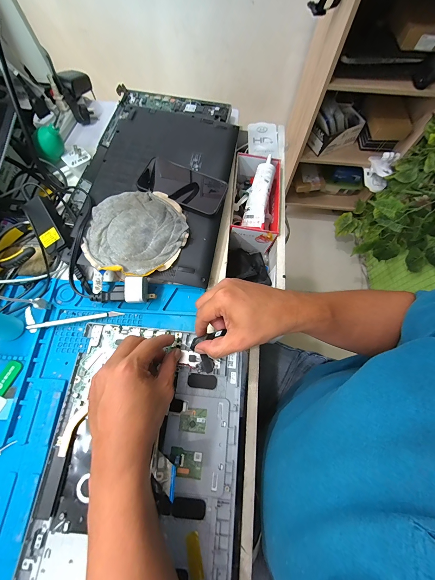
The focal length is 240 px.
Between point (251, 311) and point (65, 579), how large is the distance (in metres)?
0.364

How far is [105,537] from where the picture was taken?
20.8cm

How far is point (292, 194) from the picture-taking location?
123.2cm

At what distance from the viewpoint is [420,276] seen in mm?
892

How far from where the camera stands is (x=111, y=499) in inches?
8.56

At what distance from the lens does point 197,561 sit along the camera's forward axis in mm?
277

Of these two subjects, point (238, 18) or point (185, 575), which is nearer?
point (185, 575)

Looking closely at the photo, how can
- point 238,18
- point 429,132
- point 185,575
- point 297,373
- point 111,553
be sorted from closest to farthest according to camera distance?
point 111,553, point 185,575, point 297,373, point 429,132, point 238,18

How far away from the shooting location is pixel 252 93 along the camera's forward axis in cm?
118.3

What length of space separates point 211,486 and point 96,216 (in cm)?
42.1

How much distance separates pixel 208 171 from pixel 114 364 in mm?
360

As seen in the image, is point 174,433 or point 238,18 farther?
point 238,18

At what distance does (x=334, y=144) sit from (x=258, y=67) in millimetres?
518

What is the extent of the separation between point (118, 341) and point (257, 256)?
0.307 metres

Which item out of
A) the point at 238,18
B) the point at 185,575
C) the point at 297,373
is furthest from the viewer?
the point at 238,18

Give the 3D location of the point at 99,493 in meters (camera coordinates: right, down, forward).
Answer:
(-0.108, 0.186, 0.223)

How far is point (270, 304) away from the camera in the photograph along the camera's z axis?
288 millimetres

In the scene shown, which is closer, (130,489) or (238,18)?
(130,489)

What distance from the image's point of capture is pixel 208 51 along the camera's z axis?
3.572 feet

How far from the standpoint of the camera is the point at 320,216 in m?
1.304

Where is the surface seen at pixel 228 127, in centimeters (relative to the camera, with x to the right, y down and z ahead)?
(2.2, -32.9, 49.4)

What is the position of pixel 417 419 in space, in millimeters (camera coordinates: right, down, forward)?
(165, 107, 200)

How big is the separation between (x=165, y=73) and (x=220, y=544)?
1.630m
